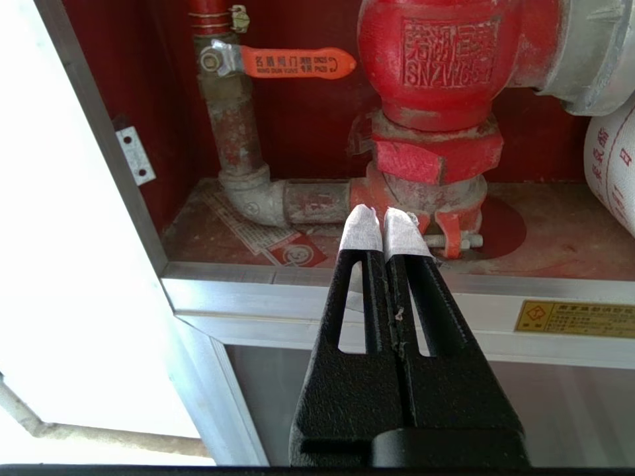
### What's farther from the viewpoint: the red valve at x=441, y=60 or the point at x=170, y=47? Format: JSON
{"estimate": "point at x=170, y=47"}

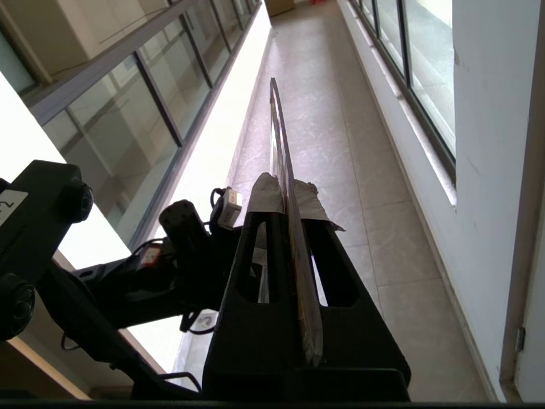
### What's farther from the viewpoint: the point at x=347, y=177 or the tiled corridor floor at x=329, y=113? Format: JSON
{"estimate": "tiled corridor floor at x=329, y=113"}

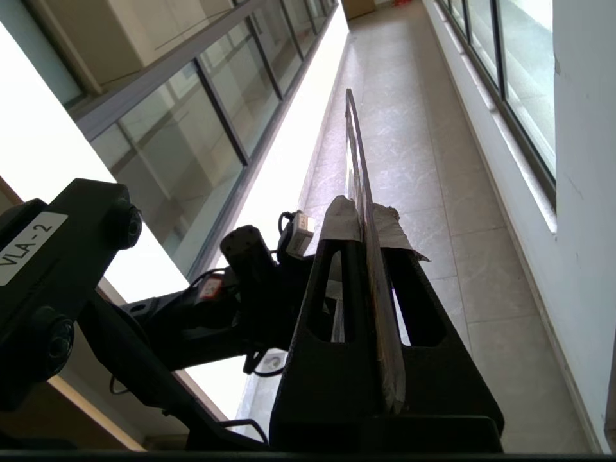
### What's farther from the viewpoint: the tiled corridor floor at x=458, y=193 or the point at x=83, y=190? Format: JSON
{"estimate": "tiled corridor floor at x=458, y=193"}

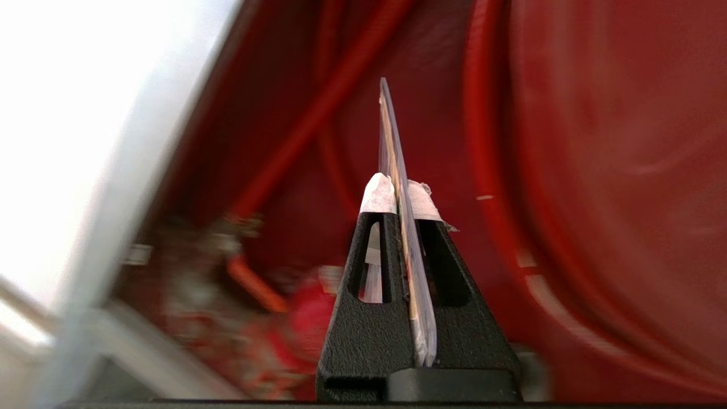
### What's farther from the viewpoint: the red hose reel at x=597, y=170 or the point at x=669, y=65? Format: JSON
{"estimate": "red hose reel at x=597, y=170"}

